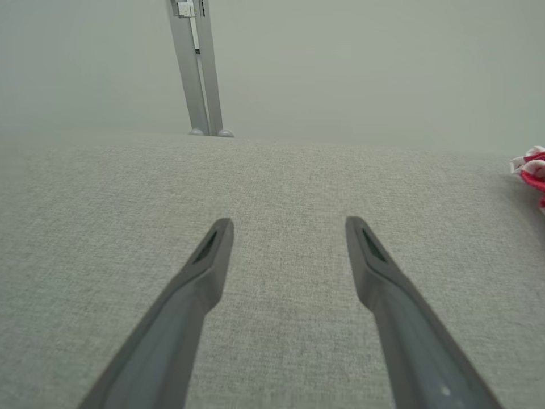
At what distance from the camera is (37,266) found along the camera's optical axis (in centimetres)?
17.3

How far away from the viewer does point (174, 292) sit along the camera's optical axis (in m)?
0.07

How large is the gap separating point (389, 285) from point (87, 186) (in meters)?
0.26

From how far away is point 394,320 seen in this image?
6.7cm

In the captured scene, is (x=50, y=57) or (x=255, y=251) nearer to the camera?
(x=255, y=251)

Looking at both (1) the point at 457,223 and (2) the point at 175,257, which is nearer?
(2) the point at 175,257

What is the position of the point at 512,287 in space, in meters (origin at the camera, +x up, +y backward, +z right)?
(-0.050, -0.163, 0.145)

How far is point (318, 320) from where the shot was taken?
14.6cm

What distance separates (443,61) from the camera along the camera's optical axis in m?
0.52

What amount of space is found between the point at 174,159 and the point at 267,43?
38.2 centimetres

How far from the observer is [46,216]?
0.691 ft

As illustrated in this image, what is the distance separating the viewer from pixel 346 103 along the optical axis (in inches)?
23.40

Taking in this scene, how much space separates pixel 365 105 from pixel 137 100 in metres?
0.51

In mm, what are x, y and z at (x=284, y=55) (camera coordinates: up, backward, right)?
(296, -552, 23)

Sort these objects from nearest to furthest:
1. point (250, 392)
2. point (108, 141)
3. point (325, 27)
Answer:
point (250, 392) → point (108, 141) → point (325, 27)

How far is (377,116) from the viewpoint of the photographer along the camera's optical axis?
60.3cm

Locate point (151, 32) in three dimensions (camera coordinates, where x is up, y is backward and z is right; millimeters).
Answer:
(345, -555, -242)

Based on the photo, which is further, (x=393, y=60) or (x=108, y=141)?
(x=393, y=60)

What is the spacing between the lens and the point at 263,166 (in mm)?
278

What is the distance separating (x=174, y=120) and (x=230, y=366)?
63.9 cm

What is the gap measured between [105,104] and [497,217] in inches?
30.03

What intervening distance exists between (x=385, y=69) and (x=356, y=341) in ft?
1.83

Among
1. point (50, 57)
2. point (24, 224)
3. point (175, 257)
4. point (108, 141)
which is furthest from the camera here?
point (50, 57)
